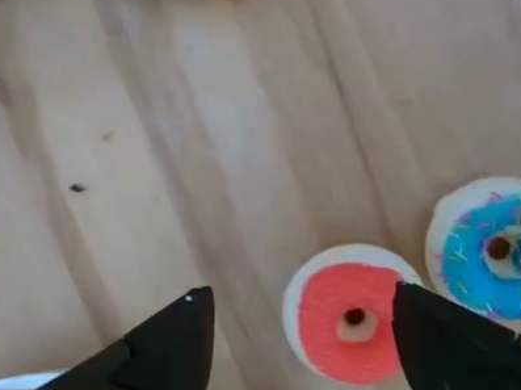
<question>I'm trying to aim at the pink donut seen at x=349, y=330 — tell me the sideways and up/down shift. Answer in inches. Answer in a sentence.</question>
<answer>Centering the claw on the pink donut seen at x=349, y=330 means moving it 0.8 inches right and 1.1 inches down.</answer>
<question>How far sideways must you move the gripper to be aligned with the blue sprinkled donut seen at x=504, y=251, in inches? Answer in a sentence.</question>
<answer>Seen from the wrist camera, the blue sprinkled donut seen at x=504, y=251 is offset from the fingertips by 2.8 inches right.</answer>
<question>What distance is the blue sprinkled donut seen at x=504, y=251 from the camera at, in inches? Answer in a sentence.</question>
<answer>The distance between the camera and the blue sprinkled donut seen at x=504, y=251 comes out to 5.6 inches.</answer>
